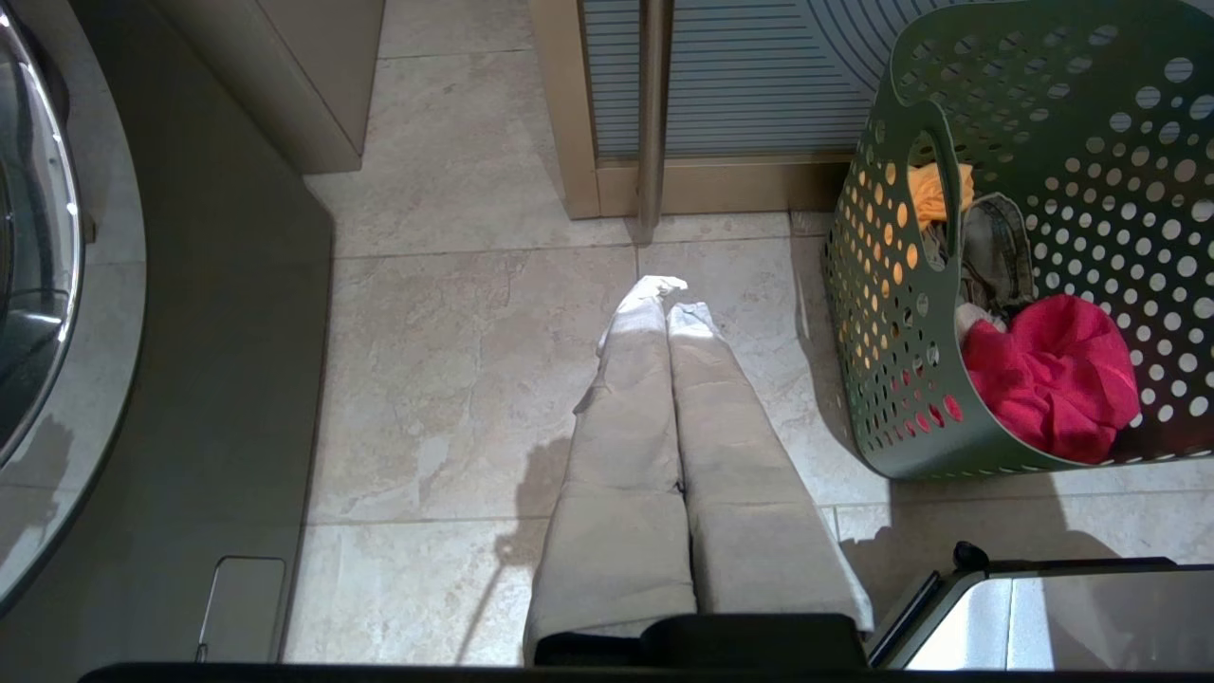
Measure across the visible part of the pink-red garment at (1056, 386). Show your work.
True size ≈ 15.3 cm
Edge pixels: (1029, 306), (1083, 462)
Apparent size = √((1083 − 1029)² + (462 − 306)²) = 165 px
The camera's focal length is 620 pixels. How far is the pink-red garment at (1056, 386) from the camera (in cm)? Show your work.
Distance = focal length × true size ÷ apparent size = 620 × 15.3 ÷ 165 = 57.5 cm
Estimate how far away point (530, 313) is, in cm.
76.3
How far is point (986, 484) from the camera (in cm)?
70.8
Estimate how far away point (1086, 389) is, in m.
0.56
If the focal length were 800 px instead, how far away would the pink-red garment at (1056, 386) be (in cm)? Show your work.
Distance = focal length × true size ÷ apparent size = 800 × 15.3 ÷ 165 = 74.2 cm
